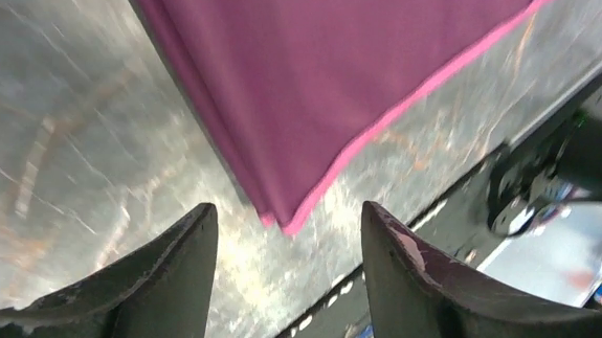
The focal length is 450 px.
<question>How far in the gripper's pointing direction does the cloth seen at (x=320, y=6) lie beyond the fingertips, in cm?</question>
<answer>7.7</answer>
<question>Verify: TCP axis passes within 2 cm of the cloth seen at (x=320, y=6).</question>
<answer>no</answer>
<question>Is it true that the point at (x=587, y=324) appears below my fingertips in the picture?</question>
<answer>yes</answer>
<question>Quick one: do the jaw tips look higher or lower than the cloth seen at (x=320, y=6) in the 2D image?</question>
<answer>lower</answer>
